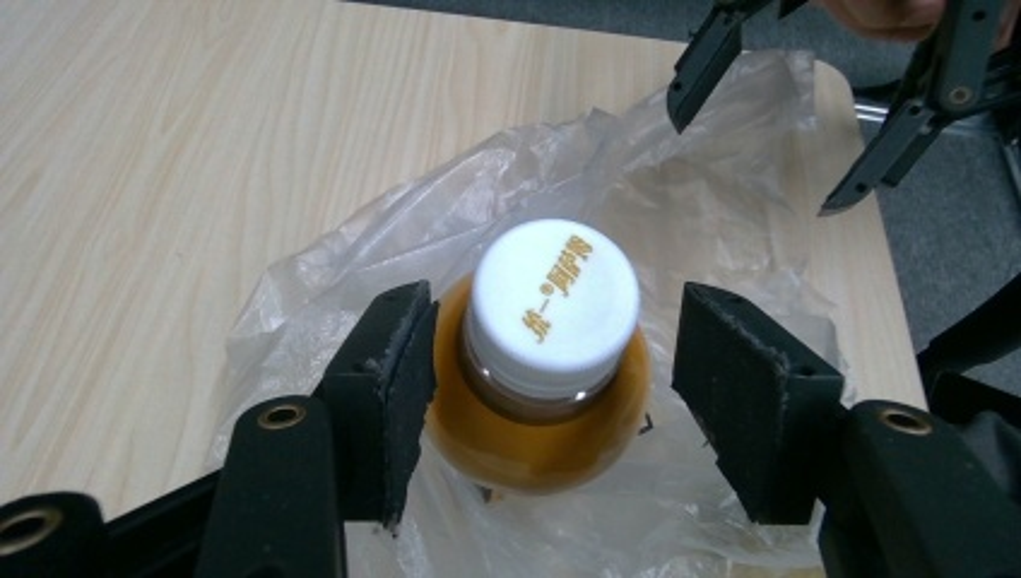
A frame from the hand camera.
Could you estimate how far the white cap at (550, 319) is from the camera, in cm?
7.2 cm
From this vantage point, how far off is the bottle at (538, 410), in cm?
8.4 cm
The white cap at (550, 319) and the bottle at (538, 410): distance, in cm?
2.0 cm
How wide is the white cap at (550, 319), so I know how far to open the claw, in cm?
2.3 cm
